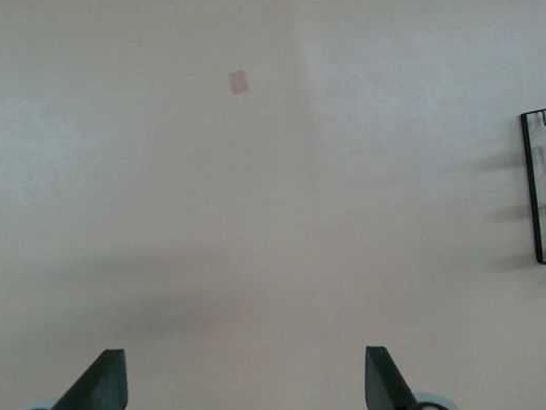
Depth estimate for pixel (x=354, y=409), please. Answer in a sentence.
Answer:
The range from the camera to pixel (x=354, y=409) is 62.9cm.
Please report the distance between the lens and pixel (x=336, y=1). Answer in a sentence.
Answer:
Pixel (x=336, y=1) sits 56.9cm from the camera.
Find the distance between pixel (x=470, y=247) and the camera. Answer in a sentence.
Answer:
The range from the camera to pixel (x=470, y=247) is 60.3cm.
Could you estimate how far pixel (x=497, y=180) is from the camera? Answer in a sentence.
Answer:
From the viewpoint of this photo, pixel (x=497, y=180) is 59.3cm away.
